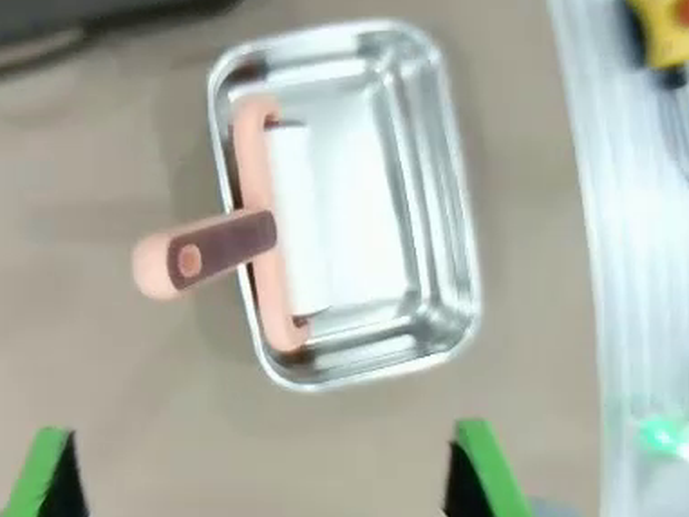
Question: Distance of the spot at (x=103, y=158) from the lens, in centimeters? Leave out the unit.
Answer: 36

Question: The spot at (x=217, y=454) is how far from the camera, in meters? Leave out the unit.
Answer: 0.39

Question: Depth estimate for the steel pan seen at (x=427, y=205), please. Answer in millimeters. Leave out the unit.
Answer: 392

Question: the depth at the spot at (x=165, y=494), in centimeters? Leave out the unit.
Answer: 39

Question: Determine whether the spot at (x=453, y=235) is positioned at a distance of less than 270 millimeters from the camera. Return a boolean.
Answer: False

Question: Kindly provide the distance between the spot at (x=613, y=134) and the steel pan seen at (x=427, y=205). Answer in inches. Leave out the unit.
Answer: 13

